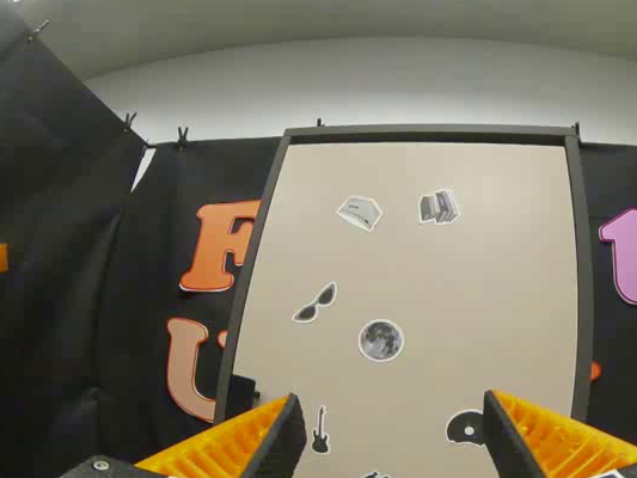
[INFO] the surface at [187, 394] or the surface at [102, 173] farther away: the surface at [102, 173]
[INFO] viewer distance to the surface at [120, 326]: 32.9 in
[INFO] point-to-point distance the surface at [120, 326]–the surface at [135, 292]: 4.2 in
[INFO] shallower of the surface at [592, 448] and the surface at [87, 367]: the surface at [592, 448]
[INFO] nearer of the surface at [135, 292] and the surface at [574, 381]: the surface at [574, 381]
